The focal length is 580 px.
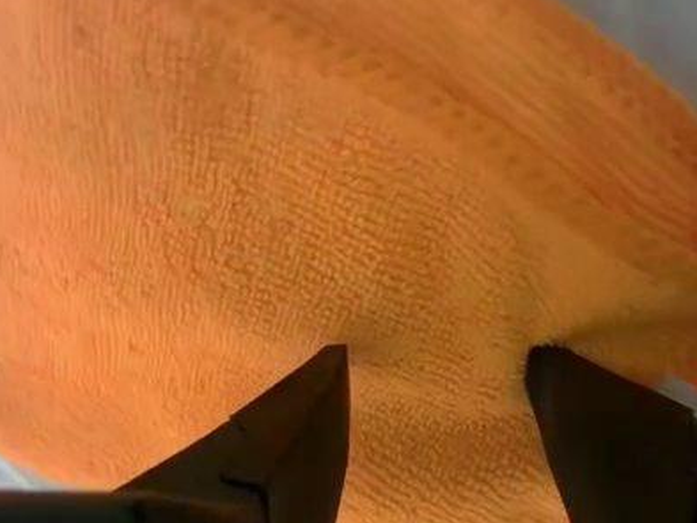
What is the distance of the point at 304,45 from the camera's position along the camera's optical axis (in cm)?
9.5

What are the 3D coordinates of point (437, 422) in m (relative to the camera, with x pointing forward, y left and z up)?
(0.116, -0.018, -0.033)

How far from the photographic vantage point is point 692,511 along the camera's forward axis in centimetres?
5.7

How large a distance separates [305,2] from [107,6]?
35mm

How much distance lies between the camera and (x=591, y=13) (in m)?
0.077

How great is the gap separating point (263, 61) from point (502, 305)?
0.059m

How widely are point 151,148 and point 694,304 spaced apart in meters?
0.100

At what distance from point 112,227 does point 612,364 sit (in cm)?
10.2

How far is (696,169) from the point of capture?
0.082 metres

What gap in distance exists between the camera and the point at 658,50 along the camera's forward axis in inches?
3.03

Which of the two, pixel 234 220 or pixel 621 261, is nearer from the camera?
pixel 621 261

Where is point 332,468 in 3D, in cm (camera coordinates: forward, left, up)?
(8.6, 0.2, -3.1)

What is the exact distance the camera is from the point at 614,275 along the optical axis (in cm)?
9.0

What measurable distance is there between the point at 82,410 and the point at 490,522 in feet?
0.337

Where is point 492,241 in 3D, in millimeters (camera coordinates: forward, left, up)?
(97, -25, 3)

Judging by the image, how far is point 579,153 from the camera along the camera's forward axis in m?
0.086

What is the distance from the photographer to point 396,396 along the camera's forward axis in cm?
11.6

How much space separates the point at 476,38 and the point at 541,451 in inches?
3.10

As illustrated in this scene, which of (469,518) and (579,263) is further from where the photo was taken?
(469,518)

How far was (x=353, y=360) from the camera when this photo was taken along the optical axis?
116mm

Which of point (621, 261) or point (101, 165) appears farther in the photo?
point (101, 165)
